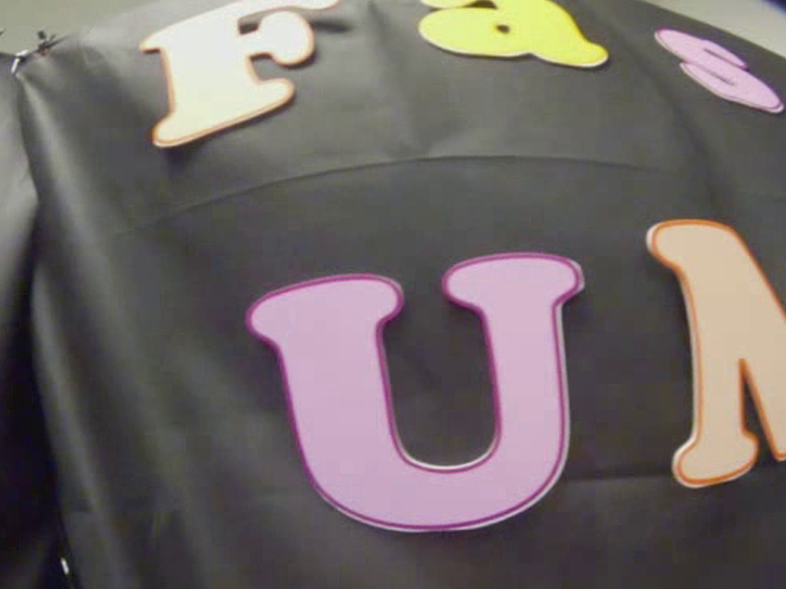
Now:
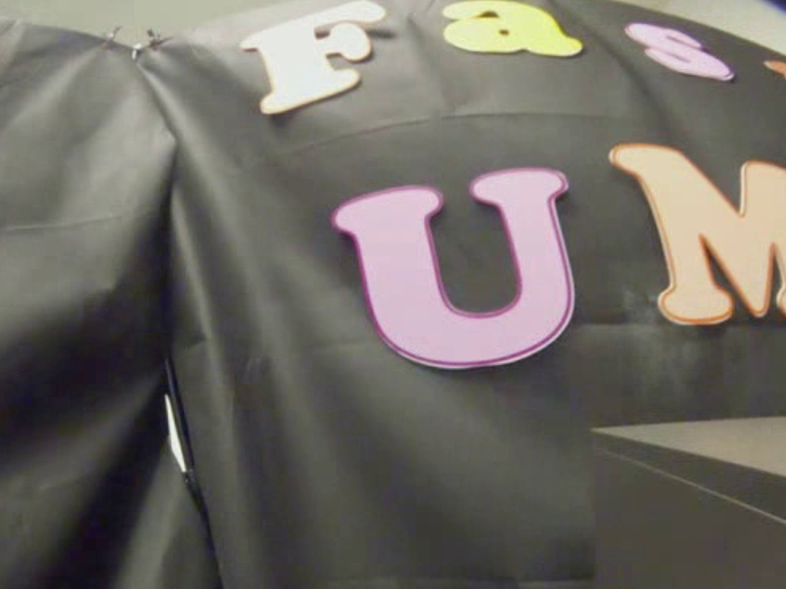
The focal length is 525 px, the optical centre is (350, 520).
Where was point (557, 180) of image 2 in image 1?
[568, 274]
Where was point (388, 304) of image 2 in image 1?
[323, 448]
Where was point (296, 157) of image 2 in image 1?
[201, 215]
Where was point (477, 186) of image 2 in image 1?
[455, 279]
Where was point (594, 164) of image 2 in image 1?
[619, 244]
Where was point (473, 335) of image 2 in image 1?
[434, 492]
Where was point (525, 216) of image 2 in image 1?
[517, 329]
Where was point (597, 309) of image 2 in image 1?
[591, 460]
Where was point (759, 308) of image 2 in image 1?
[785, 449]
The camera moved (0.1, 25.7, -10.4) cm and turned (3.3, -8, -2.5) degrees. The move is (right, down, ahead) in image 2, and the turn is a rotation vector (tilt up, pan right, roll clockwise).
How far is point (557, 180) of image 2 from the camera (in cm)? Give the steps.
Same point in image 1: (568, 274)
Lens distortion: too large to triangulate
Depth ~ 47.8 cm
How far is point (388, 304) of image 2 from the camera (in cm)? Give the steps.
Same point in image 1: (323, 448)
Lens distortion: too large to triangulate
Depth ~ 60.0 cm
